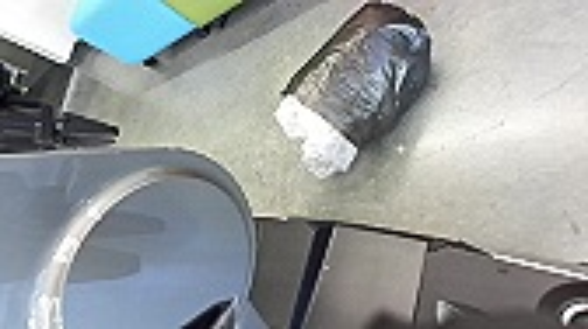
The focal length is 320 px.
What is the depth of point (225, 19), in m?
1.53
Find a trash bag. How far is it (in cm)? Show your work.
Pixel: (355, 89)
Edges: (320, 50), (394, 124)
Span in the image = sqrt((394 - 320)^2 + (124 - 50)^2) = 105 px
Real span ≈ 24.6 cm
Depth = focal length * real span / span in the image = 320 * 24.6 / 105 = 75.0 cm
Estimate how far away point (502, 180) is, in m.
0.66
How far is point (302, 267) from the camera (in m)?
0.55
